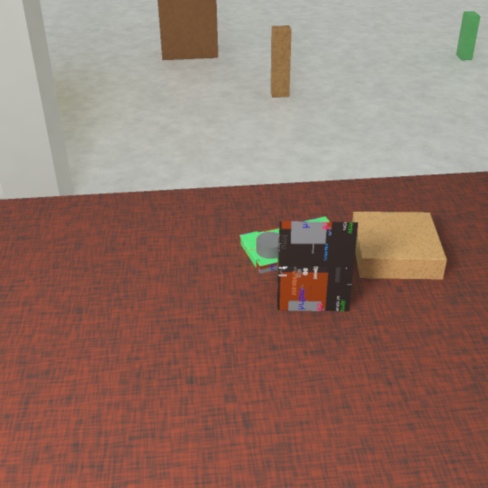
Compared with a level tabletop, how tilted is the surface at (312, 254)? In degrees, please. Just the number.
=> 90
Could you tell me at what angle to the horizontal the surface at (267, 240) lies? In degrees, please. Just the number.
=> 0
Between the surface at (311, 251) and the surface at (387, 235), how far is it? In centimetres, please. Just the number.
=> 19.9
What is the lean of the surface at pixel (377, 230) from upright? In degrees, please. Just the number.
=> 90
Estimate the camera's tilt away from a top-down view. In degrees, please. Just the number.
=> 55
